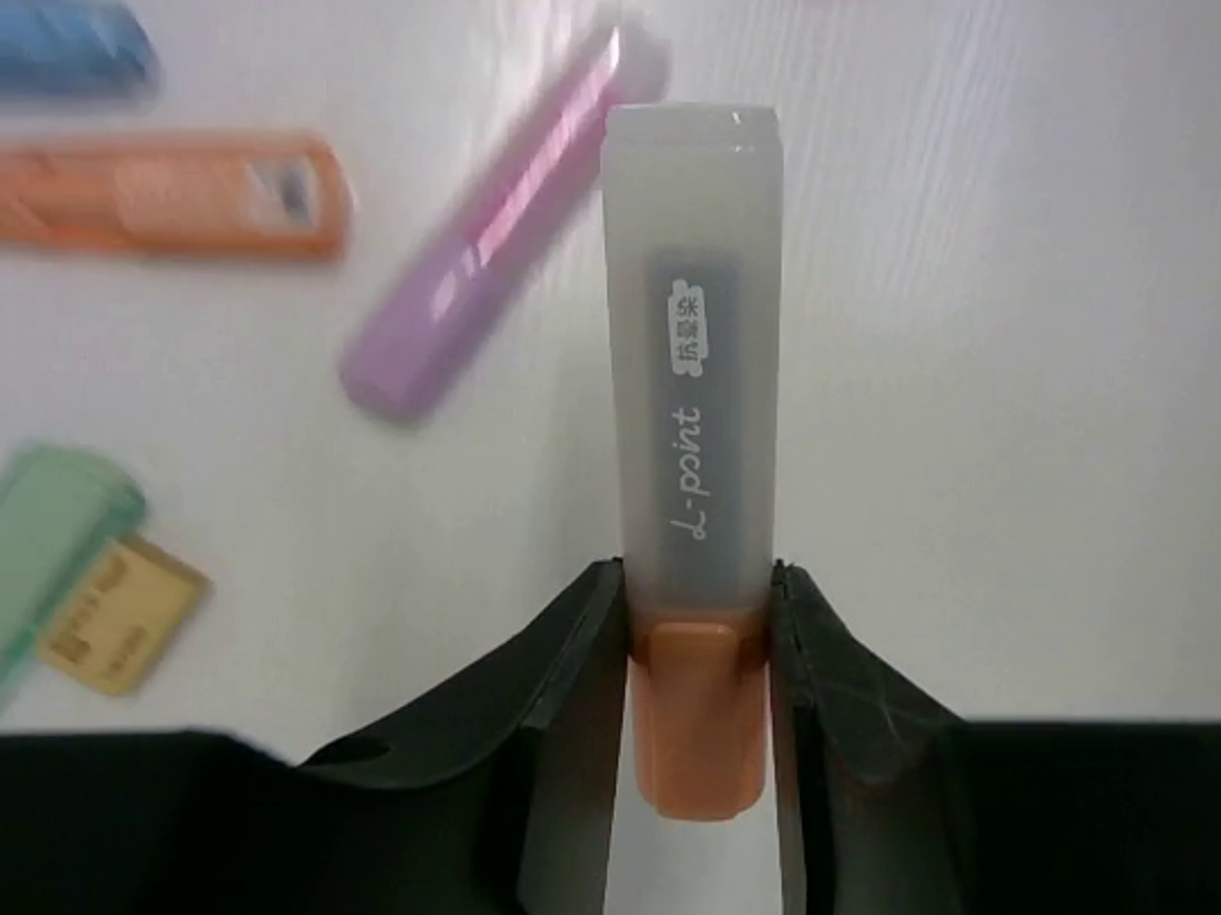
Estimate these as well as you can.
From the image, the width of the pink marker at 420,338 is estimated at 22 millimetres.
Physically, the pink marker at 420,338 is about 123 millimetres in length.
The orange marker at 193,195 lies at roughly 205 millimetres from the camera.
